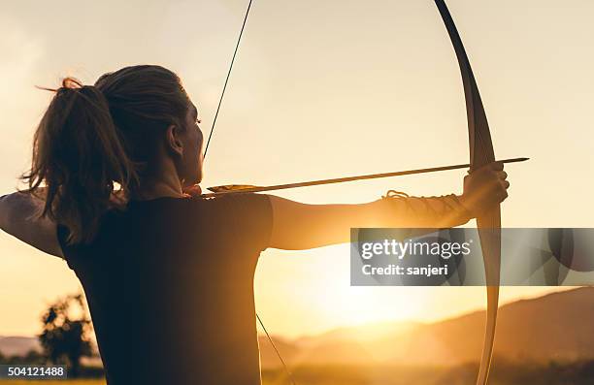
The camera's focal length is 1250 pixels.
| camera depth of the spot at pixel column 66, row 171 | 6 ft |
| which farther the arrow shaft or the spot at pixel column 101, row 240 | The arrow shaft |
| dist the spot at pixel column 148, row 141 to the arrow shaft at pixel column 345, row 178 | 2 ft |
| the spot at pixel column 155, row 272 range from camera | 6 ft |
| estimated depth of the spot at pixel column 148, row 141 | 6 ft |
